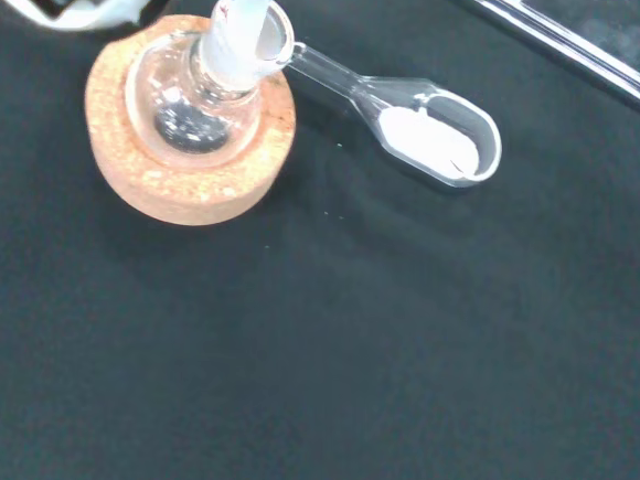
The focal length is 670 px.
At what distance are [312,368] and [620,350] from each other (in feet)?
0.48

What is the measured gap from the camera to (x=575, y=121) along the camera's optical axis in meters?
0.34

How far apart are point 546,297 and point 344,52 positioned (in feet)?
0.48

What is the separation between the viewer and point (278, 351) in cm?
27.1

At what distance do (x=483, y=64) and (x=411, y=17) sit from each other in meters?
0.04

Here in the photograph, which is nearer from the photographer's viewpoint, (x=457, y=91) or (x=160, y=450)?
(x=160, y=450)

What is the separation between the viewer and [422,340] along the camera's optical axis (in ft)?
0.95

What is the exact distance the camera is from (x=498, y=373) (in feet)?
0.96

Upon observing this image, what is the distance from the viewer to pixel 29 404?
241 millimetres

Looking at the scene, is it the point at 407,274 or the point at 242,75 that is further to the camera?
the point at 407,274

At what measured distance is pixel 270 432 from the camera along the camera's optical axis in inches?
10.29

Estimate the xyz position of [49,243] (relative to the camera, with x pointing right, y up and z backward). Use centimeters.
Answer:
(-10.4, -0.1, -25.8)

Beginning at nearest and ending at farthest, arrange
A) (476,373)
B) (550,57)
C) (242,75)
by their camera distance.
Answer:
(242,75) < (476,373) < (550,57)

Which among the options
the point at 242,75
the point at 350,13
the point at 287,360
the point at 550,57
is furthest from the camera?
the point at 550,57

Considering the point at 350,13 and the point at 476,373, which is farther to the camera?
the point at 350,13

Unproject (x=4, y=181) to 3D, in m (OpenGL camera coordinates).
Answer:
(-0.121, 0.023, -0.260)

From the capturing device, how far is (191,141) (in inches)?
9.94

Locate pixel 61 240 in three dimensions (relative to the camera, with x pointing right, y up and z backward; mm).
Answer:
(-100, 0, -260)

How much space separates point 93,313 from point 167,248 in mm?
38

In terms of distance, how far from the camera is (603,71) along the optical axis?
14.03 inches

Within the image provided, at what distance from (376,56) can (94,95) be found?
13.5 centimetres

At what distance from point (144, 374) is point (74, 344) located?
0.03m

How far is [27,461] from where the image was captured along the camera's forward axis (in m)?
0.24
